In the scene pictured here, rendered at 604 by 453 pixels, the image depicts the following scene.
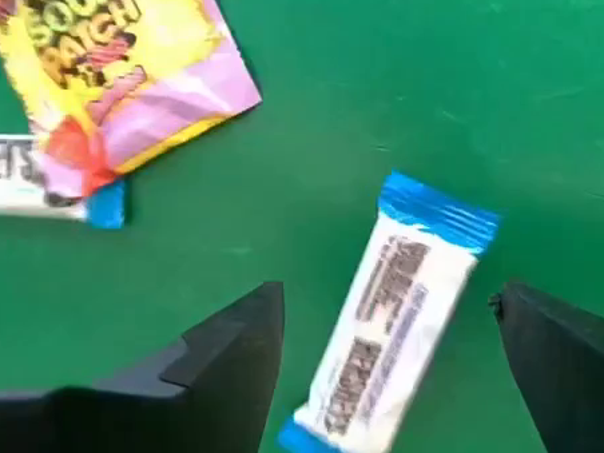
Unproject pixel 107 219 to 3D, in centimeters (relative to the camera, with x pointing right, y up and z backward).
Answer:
(-6.5, 0.2, -15.4)

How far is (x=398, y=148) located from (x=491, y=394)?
0.251 ft

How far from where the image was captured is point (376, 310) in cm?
11.9

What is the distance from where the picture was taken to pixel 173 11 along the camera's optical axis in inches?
5.30

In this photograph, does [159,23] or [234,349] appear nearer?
[234,349]

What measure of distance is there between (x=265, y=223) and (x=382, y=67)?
0.059m

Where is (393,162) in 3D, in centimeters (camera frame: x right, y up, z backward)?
(2.7, 1.9, -12.3)

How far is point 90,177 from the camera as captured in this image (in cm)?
15.0

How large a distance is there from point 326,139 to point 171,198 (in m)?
0.057

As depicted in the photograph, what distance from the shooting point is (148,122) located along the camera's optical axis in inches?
5.49

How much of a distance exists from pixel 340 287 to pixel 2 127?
0.137 metres

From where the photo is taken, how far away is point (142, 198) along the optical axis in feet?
0.504

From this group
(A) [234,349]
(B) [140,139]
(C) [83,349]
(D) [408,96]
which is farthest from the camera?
(C) [83,349]

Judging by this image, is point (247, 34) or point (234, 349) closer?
point (234, 349)

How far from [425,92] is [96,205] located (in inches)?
4.46

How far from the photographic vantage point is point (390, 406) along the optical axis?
0.121 meters

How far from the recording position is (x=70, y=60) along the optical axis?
0.144m

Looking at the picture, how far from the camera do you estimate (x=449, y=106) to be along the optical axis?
4.57 inches

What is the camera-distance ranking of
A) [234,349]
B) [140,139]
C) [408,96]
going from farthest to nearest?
[140,139]
[408,96]
[234,349]

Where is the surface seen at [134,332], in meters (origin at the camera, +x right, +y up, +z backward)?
(-0.058, -0.037, -0.161)

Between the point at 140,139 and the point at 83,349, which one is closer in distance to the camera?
the point at 140,139

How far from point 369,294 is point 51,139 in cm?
11.7

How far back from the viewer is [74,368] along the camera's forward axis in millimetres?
172
